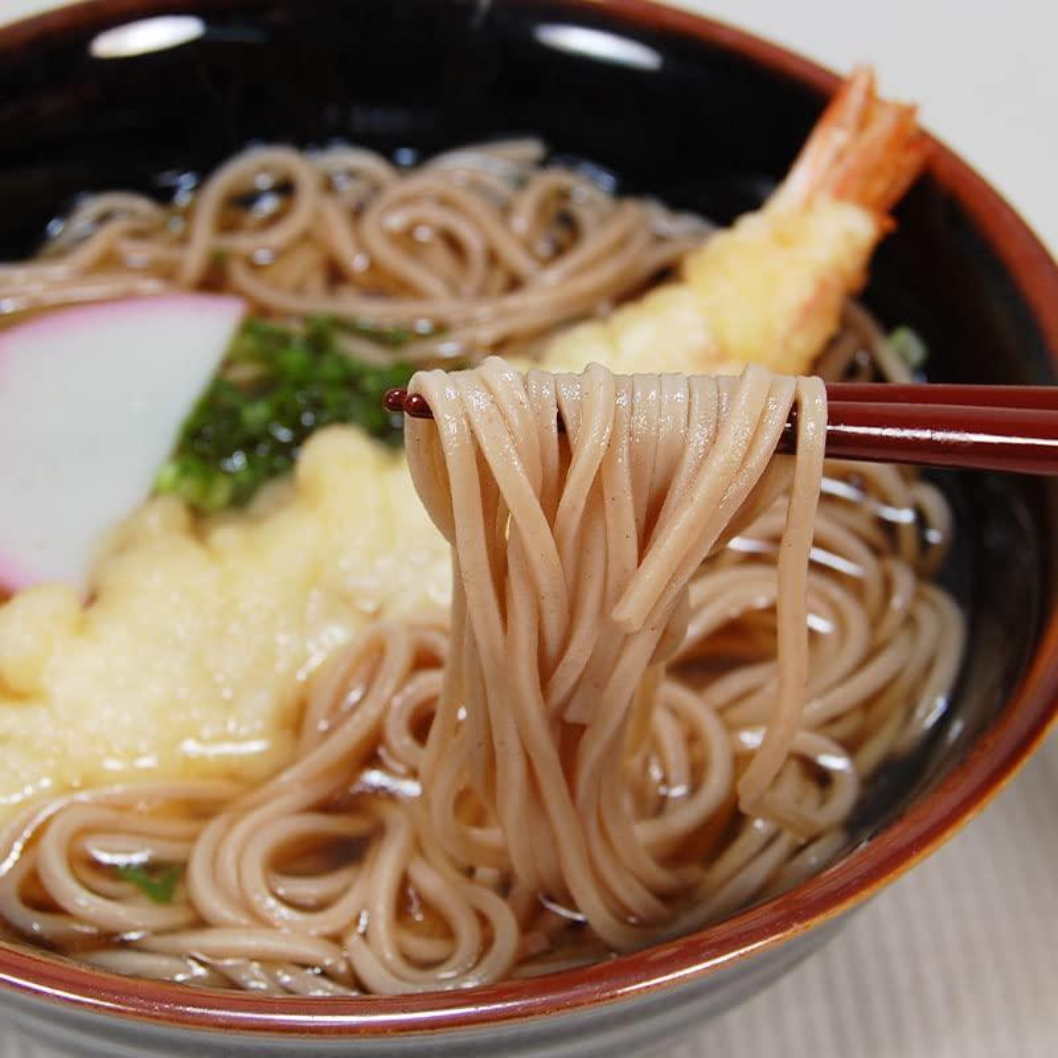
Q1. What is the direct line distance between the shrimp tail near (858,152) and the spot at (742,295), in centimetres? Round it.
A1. 3 cm

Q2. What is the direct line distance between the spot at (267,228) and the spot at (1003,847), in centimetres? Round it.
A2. 19 cm

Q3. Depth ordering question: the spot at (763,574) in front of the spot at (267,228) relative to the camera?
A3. yes

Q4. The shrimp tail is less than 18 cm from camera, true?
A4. no

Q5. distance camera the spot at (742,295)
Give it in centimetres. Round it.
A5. 37 cm

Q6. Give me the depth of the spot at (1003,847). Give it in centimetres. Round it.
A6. 34 cm

